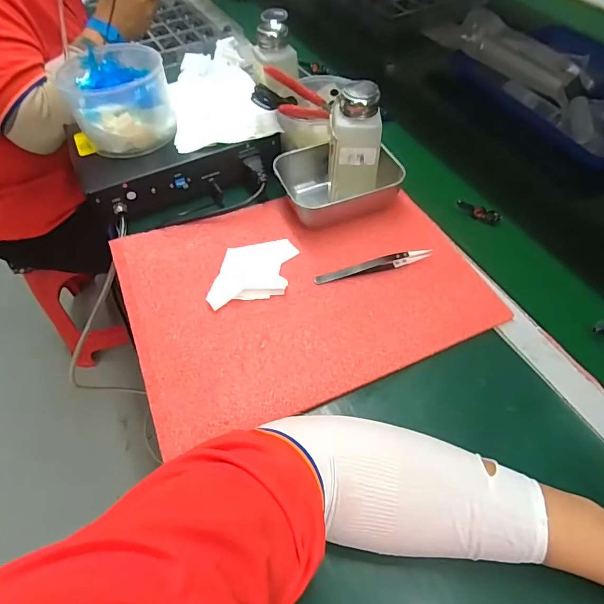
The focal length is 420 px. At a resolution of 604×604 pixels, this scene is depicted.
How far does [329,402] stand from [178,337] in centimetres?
15.9

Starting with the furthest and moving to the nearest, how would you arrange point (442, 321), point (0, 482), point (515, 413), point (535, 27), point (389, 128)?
1. point (0, 482)
2. point (535, 27)
3. point (389, 128)
4. point (442, 321)
5. point (515, 413)

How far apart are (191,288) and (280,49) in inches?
13.22

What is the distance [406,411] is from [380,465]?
0.10 metres

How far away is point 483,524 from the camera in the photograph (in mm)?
268

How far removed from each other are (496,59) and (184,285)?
23.76 inches

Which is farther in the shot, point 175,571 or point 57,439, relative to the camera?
point 57,439

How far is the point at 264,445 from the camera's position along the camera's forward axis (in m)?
0.26

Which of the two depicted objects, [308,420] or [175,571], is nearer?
[175,571]

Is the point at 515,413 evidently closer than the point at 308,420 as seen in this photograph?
No

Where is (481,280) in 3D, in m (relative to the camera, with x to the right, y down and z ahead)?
(0.189, -0.023, 0.442)

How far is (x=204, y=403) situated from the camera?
0.37m

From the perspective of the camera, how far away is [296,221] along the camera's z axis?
0.49m

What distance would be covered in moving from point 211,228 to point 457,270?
0.28 metres

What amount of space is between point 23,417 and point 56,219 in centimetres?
65.2

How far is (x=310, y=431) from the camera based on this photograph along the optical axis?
29.3cm

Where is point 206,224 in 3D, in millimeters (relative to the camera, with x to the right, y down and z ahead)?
(-112, -92, 493)

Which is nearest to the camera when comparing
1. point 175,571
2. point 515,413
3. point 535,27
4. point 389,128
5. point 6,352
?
point 175,571

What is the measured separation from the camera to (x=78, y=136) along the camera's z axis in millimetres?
507

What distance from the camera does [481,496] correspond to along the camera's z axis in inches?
10.76

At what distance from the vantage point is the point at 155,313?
423mm

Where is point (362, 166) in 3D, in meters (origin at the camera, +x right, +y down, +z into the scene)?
(0.068, -0.151, 0.468)

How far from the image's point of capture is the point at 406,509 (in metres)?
0.27
